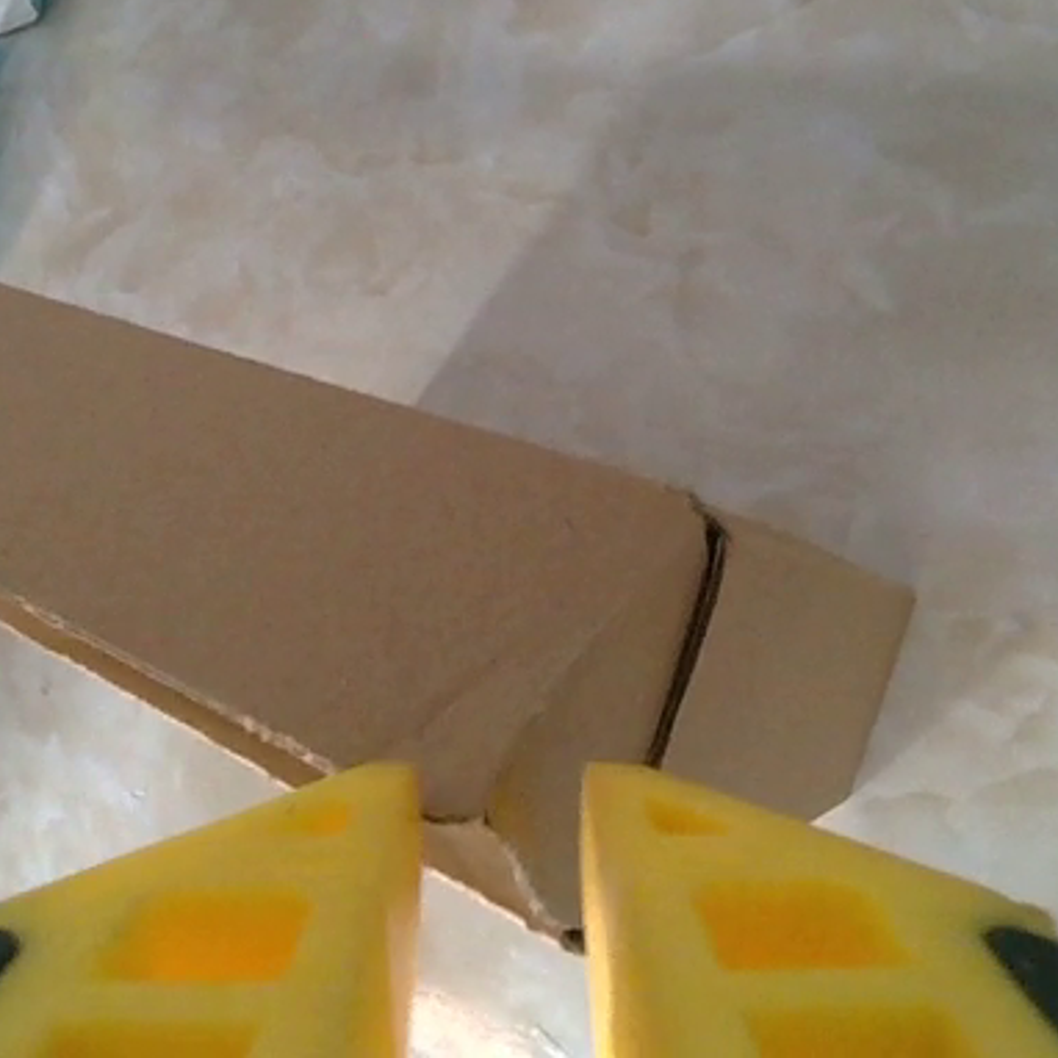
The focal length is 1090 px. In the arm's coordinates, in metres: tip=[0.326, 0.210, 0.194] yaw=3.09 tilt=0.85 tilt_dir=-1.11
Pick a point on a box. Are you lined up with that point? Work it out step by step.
Box: pixel (333, 574)
Spot straight below the gripper: (560, 805)
Gap right in the picture ≈ -0.029 m
Gap up in the picture ≈ 0.024 m
Picture right, in the arm's axes = (cos(yaw), sin(yaw)) = (cos(3.09), sin(3.09)) = (-0.999, 0.052)
Picture up, in the arm's axes = (-sin(yaw), cos(yaw)) = (-0.052, -0.999)
Move = gap right × picture right + gap up × picture up = -0.029 × (-0.999, 0.052) + 0.024 × (-0.052, -0.999) = (0.028, -0.025) m
Target = tip + move = (0.326, 0.210) + (0.028, -0.025) = (0.354, 0.185) m
Length of the move = √(0.028² + (-0.025)²) = 0.038 m
Lined up (within 0.02 m)? 0.038 ≥ 0.02, so no
